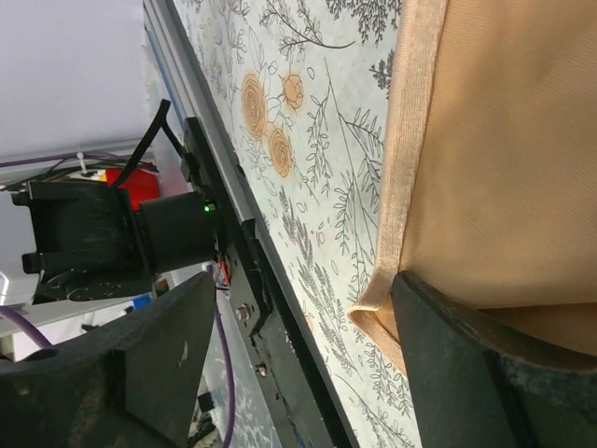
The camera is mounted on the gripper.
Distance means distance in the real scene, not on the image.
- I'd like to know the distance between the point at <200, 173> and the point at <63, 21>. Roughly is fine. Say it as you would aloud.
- Twenty-eight centimetres.
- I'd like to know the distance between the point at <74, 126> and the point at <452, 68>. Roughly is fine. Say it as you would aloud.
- Sixty-three centimetres.
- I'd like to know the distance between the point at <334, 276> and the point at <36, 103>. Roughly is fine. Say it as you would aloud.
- Fifty-three centimetres.
